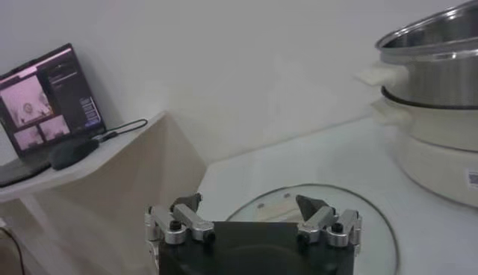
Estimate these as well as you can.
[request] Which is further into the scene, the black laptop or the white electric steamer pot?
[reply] The black laptop
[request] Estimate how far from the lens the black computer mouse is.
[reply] ~459 mm
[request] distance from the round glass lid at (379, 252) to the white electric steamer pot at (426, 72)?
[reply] ~226 mm
